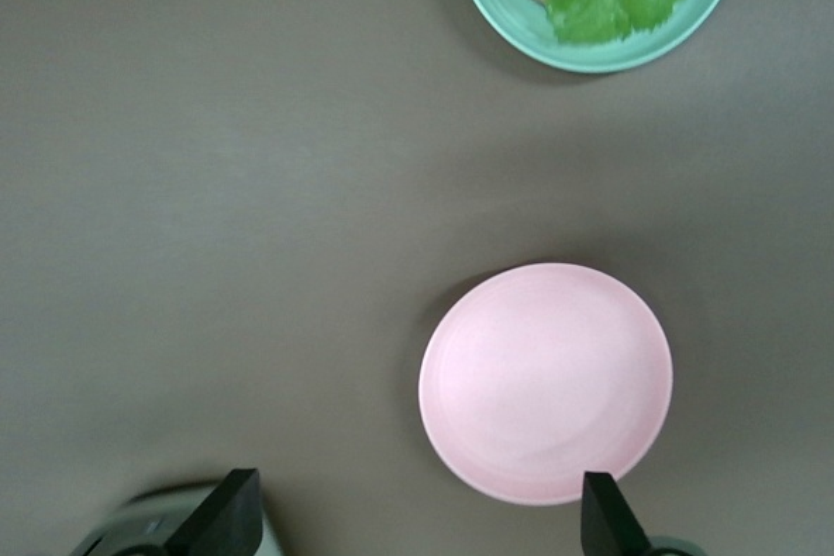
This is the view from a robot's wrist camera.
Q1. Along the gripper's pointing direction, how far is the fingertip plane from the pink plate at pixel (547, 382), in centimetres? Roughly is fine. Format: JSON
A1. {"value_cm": 28}

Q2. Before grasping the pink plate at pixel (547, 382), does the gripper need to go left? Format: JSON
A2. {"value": false}

